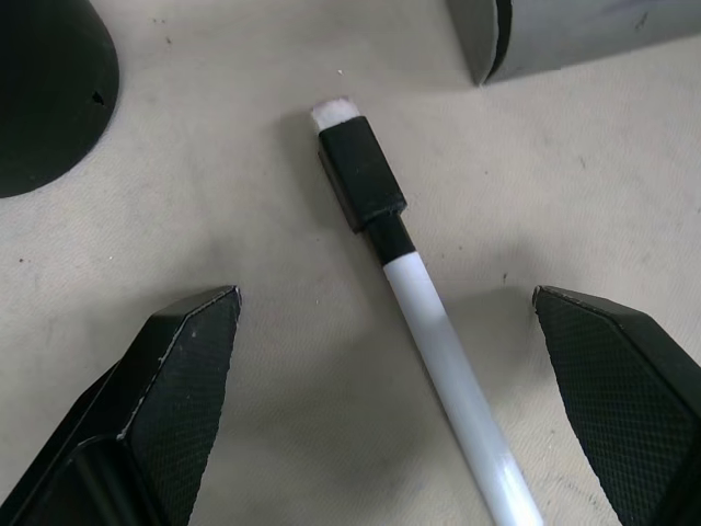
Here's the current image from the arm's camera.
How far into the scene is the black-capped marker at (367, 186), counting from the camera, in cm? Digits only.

9.8

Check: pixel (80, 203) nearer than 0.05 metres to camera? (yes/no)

no

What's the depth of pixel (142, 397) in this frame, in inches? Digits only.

2.4

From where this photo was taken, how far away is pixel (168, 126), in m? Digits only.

0.112

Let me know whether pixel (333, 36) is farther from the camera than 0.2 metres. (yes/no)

no

